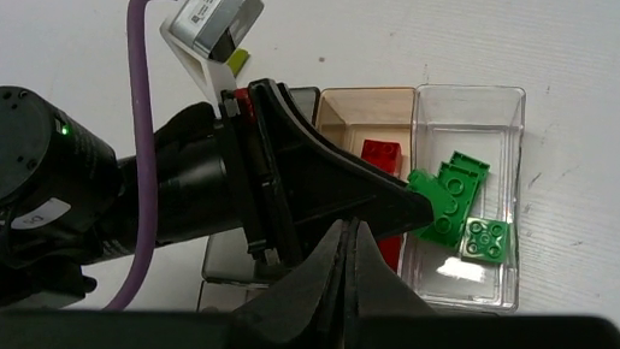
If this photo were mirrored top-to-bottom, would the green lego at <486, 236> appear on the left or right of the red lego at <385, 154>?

right

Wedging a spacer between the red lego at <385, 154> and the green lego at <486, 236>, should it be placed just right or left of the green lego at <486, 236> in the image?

left

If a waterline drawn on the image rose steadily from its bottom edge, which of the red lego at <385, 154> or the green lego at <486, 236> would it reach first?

the green lego

